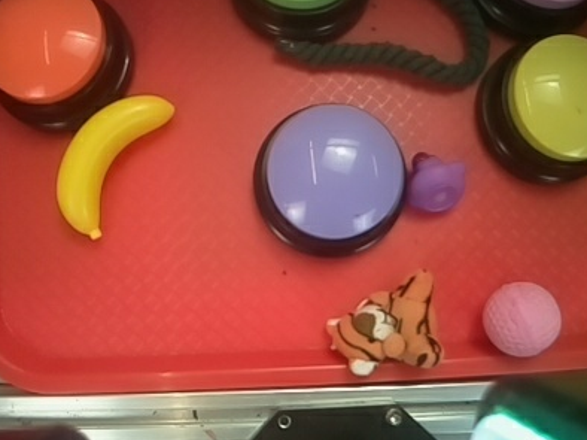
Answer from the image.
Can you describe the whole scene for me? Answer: I'm looking down at a red tray holding several round, colorful push buttons with black bases. Among them are a toy banana, a tiger toy, a pink ball, a small purple toy and a dark rope. A metal rail runs along the near edge of the tray.
depth of the point at (x=517, y=261)
(in mm) Answer: about 315mm
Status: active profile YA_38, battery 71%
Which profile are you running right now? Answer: Profile YA_38
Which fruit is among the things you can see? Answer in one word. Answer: Banana
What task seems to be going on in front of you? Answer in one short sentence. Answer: I seem to be set up to press buttons or handle toys on a tray, though no action is clearly underway.
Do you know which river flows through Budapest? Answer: The Danube flows through Budapest.
